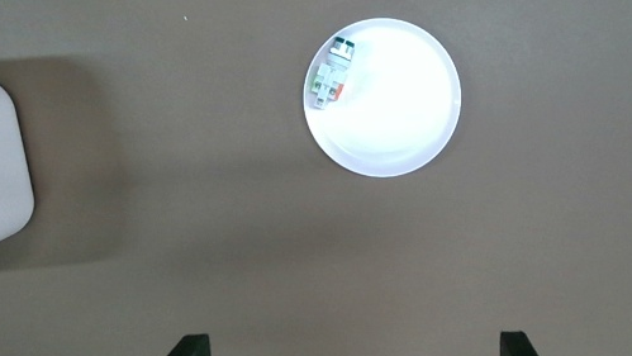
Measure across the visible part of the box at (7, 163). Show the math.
Actual span ≈ 16.7 cm
Edges: (7, 94), (7, 237)
Span in the image = 237 - 94 = 143 px
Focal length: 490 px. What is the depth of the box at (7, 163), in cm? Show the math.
Distance = focal length × actual span / span in the image = 490 × 16.7 / 143 = 57.2 cm
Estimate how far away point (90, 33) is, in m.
0.582
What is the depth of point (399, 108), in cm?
59.2
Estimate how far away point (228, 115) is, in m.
0.597
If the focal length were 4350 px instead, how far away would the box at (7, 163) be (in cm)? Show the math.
Distance = focal length × actual span / span in the image = 4350 × 16.7 / 143 = 508.0 cm
